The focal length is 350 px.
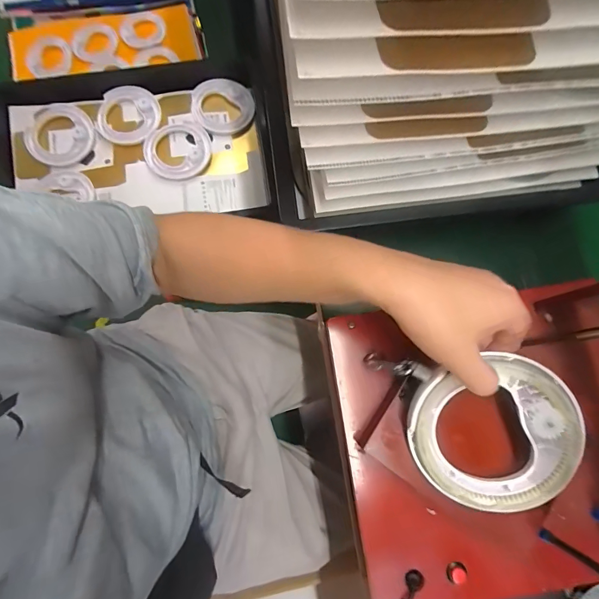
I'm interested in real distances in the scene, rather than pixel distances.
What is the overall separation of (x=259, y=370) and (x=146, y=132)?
1.814 ft

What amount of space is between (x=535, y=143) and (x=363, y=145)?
0.163 metres

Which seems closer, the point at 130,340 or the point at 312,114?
the point at 312,114

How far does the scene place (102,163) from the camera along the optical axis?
726 millimetres

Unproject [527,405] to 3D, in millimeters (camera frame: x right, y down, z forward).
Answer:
(189, 88, 289)

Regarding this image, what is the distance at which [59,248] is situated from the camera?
0.763 feet

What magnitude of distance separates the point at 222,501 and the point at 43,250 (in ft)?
1.420

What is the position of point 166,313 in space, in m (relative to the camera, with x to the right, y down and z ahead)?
(-0.212, 0.023, 0.556)

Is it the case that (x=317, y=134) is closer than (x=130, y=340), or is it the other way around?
(x=317, y=134)

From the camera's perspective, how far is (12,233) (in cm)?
21.1

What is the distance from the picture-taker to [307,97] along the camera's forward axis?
24.1cm

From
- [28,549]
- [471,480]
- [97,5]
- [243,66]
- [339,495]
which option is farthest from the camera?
[97,5]

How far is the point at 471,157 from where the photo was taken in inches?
12.68

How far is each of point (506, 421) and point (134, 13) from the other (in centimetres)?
138.7

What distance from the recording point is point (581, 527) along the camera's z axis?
32.8 centimetres

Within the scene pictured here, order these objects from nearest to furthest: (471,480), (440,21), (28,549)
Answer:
1. (440,21)
2. (28,549)
3. (471,480)

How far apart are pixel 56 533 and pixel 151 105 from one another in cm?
75.6

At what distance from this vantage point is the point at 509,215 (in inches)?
15.38

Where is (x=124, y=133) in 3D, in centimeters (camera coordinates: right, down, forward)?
(-35.9, -34.0, 71.6)

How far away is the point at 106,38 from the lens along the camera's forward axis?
3.200 ft

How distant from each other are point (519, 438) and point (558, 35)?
31.8 centimetres

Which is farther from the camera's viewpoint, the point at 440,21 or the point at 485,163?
the point at 485,163

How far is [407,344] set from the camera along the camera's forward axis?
0.359 m
